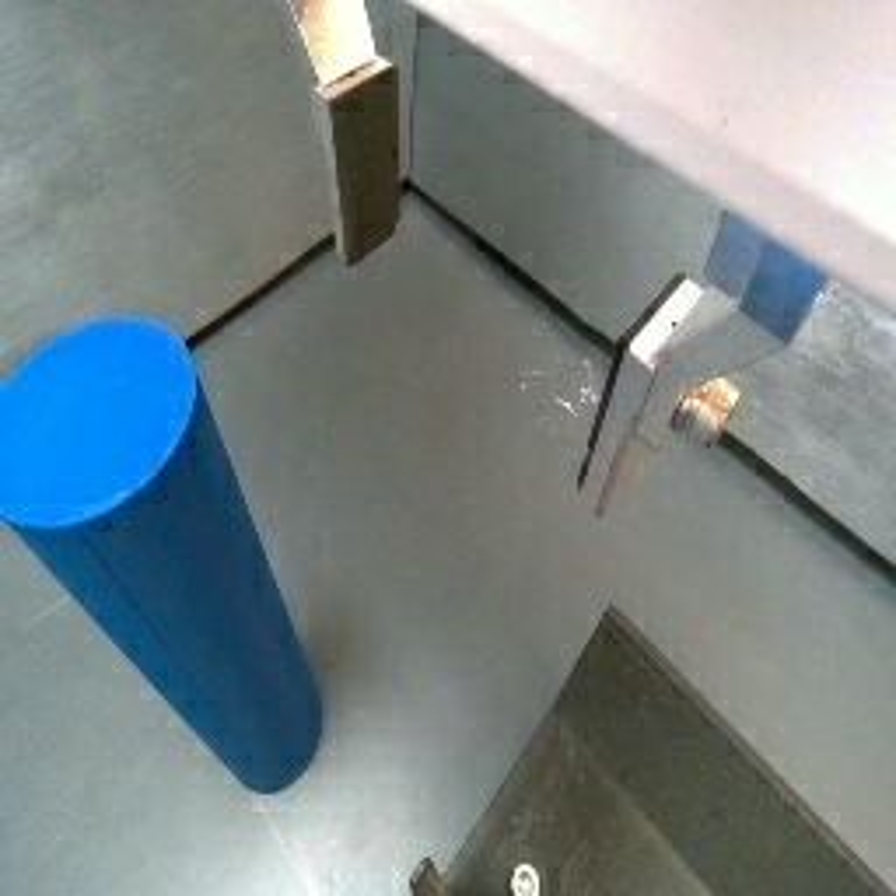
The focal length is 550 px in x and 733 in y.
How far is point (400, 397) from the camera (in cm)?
30.5
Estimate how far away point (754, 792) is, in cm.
18.1
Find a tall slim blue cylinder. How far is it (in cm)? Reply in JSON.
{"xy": [117, 470], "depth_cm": 9.8}
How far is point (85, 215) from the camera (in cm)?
28.6
